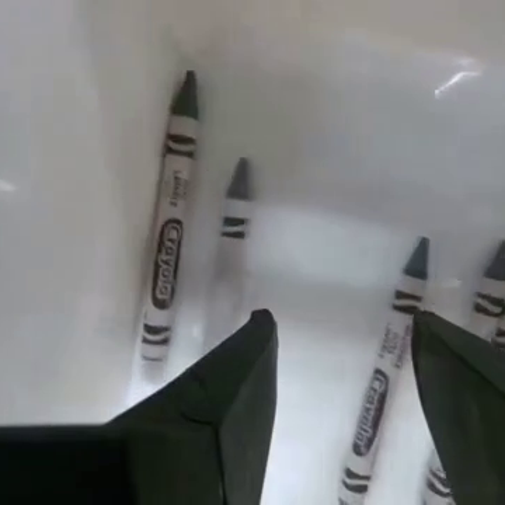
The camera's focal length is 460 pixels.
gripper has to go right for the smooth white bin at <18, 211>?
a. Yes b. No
b
